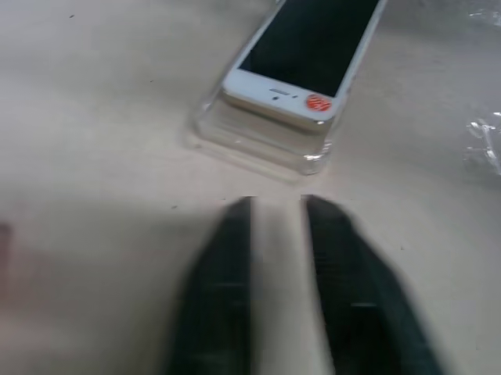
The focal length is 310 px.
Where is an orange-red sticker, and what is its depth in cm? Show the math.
Pixel: (317, 103)
Opposite edges: (306, 103), (331, 103)
Size in pixels = 331 − 306 = 25 px
Actual size ≈ 1.2 cm
Distance = focal length × actual size ÷ size in pixels = 310 × 1.2 ÷ 25 = 14.9 cm
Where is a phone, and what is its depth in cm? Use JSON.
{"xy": [293, 74], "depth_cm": 14.9}
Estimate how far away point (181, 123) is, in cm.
14.2
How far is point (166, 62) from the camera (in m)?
0.16
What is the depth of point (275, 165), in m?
0.13
